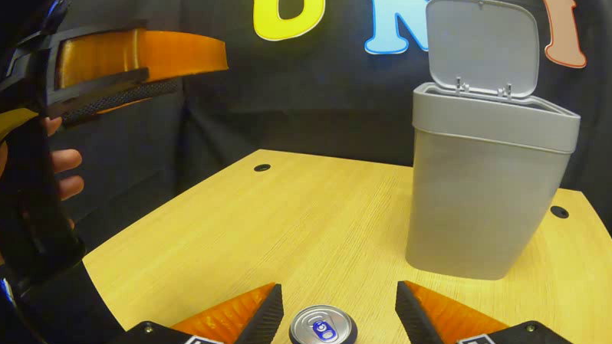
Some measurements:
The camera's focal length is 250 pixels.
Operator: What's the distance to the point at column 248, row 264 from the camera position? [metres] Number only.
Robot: 0.396
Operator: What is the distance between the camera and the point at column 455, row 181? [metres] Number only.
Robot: 0.243
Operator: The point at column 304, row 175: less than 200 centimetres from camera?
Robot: Yes.
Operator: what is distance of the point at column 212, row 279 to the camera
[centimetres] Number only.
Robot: 36.7
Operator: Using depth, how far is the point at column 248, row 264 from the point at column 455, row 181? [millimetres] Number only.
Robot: 361
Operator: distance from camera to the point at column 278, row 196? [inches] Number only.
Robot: 23.7
